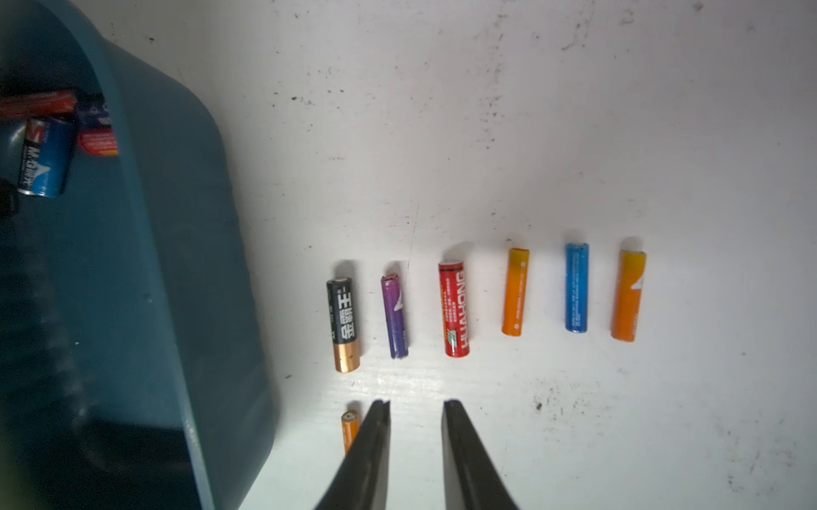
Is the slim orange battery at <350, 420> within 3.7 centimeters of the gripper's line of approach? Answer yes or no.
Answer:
no
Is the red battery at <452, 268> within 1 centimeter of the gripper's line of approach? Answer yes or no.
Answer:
no
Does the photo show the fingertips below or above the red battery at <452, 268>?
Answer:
below
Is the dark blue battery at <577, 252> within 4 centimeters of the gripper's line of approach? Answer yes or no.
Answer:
no
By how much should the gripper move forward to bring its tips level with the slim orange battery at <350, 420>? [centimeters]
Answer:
4.5 centimeters
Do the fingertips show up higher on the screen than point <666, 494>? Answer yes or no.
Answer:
yes
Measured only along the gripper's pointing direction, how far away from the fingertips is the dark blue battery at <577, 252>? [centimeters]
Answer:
6.5 centimeters
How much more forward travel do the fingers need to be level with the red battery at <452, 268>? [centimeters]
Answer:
6.3 centimeters
